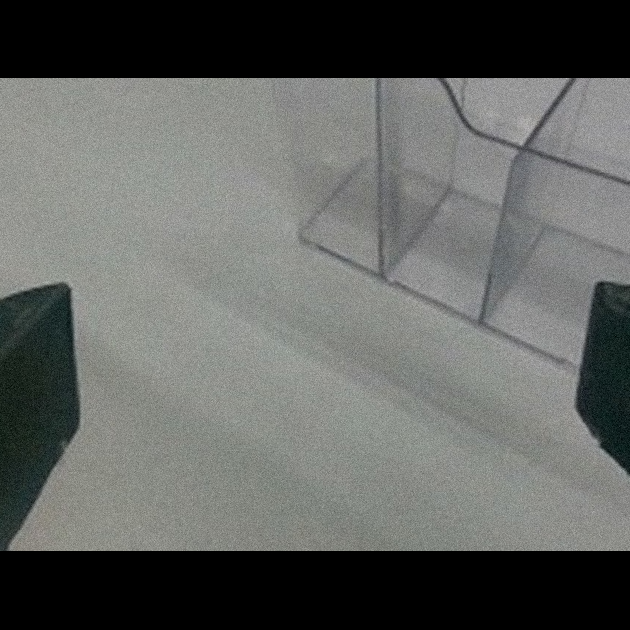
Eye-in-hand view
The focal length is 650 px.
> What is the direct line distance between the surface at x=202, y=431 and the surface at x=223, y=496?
approx. 0.024 m
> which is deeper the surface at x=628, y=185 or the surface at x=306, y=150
the surface at x=306, y=150
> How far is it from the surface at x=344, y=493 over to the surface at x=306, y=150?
approx. 0.113 m
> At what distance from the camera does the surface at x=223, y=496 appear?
approx. 0.209 m
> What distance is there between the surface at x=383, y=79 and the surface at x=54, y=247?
approx. 0.174 m
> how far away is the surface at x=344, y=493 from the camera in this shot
approx. 0.207 m
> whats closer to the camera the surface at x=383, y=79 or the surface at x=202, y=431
the surface at x=383, y=79
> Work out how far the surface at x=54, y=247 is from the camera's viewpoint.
approx. 0.277 m
